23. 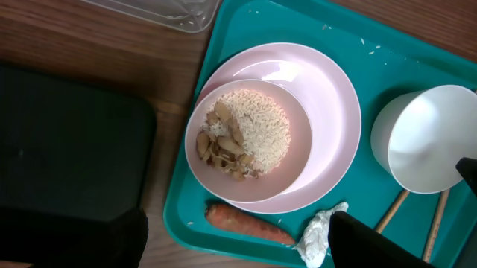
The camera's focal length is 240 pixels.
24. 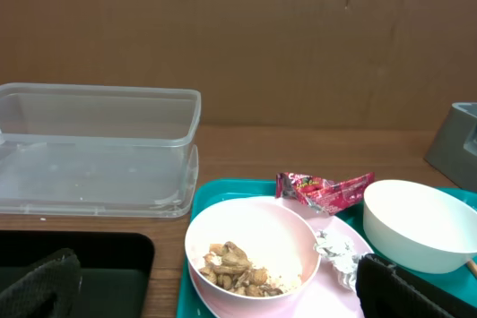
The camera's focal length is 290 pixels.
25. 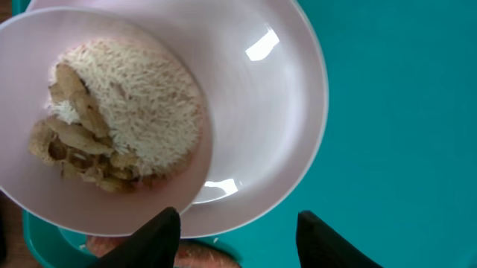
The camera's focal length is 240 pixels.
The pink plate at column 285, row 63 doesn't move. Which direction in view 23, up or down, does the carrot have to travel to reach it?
Up.
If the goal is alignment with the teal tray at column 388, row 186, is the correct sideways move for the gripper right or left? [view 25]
Right.
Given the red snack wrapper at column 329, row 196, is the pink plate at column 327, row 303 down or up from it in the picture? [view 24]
Down.
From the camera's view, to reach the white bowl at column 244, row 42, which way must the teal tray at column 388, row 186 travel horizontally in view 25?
Left.
